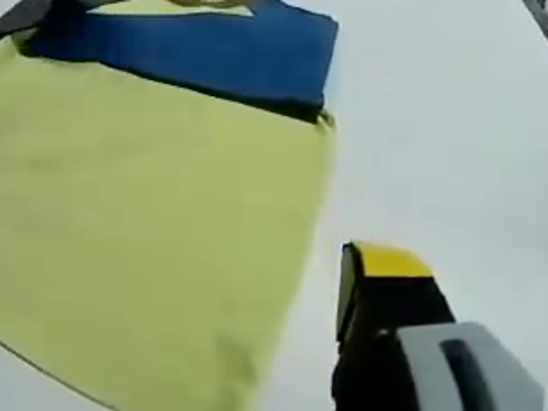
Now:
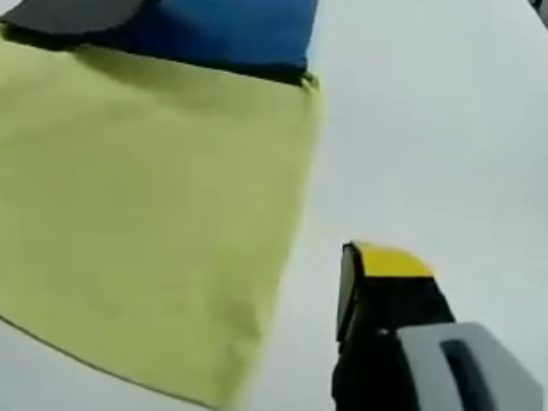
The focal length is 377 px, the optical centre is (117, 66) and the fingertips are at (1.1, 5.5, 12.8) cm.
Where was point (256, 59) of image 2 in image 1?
[271, 92]
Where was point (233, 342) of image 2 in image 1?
[231, 384]
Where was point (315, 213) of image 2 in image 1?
[322, 257]
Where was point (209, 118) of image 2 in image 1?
[221, 152]
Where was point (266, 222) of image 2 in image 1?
[273, 264]
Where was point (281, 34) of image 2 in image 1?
[298, 67]
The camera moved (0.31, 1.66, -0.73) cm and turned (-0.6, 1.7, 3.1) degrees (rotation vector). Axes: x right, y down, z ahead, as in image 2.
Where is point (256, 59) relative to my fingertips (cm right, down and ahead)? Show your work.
Same point in image 1: (271, 92)
Lens distortion: small
Corrected for the turn = (271, 92) rotated by (0.6, -1.7, -3.1) degrees = (259, 80)
Shift in y = 80 - 59 = 21 px
Pixels from centre = 80 - 66 = 14 px
Depth = (focal length * move down - pixels from centre * move ahead) / shift = (377 * 1.66 - 14 * (-0.73)) / 21 = (625.82 - (-10.22)) / 21 = 636.04 / 21 = 30.3 cm
Right of the camera ≈ 11.7 cm
Down from the camera ≈ -0.5 cm
From the fingertips = (right, down, depth) - fingertips = (11.7, -0.5, 30.3) - (1.1, 5.5, 12.8) = (10.6, -6.0, 17.5) cm
Would closing now pinch that exact spot? no
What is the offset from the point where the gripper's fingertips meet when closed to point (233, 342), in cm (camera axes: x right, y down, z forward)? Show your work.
Same point in image 1: (231, 384)
Lens distortion: too large to triangulate
Depth ≈ 14.1 cm
Right of the camera ≈ 5.6 cm
Down from the camera ≈ 13.5 cm
From the fingertips = (right, down, depth) - fingertips = (5.6, 13.5, 14.1) - (1.1, 5.5, 12.8) = (4.5, 8.0, 1.3) cm
Would closing now pinch that exact spot? no
